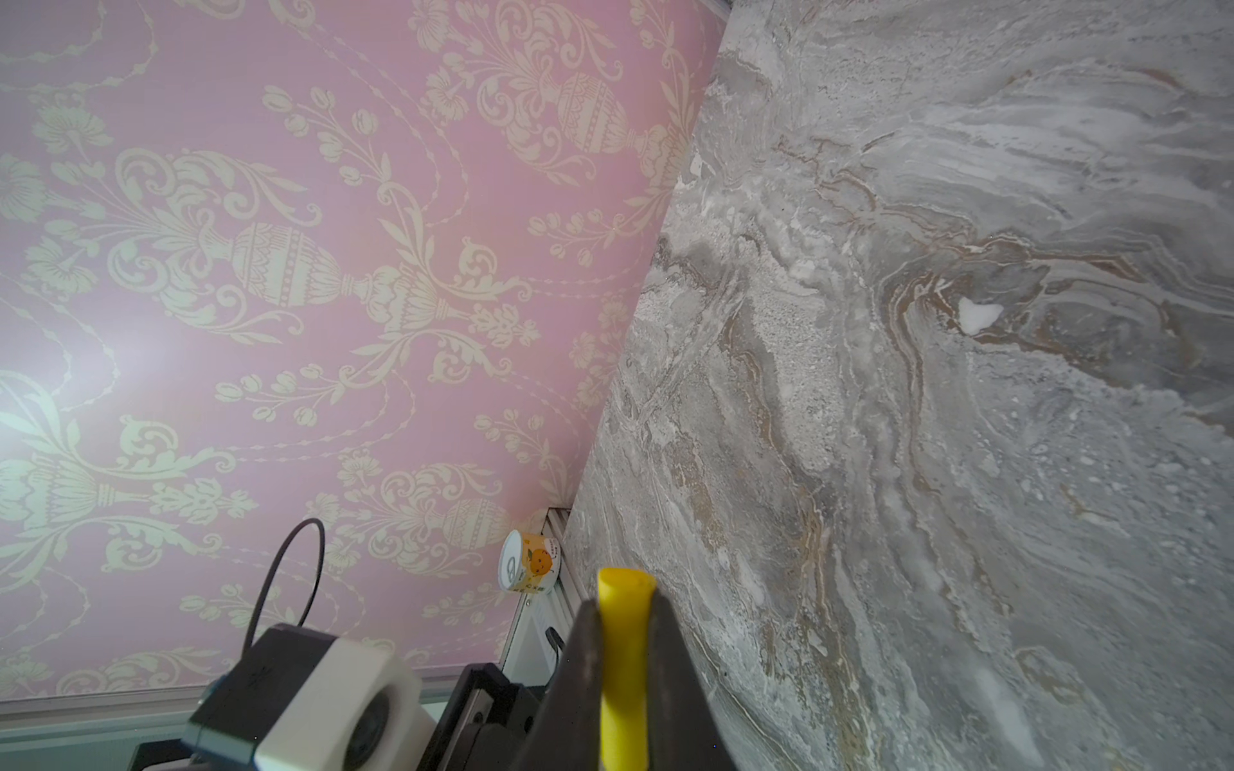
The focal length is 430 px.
<question>Could you tell me the width of the small can near (529, 566)? Report lengths in millimetres. Leave out the unit.</question>
<answer>87</answer>
<question>Camera-wise, the small can near (529, 566) or the yellow cap near (627, 587), which is closer?</question>
<answer>yellow cap</answer>
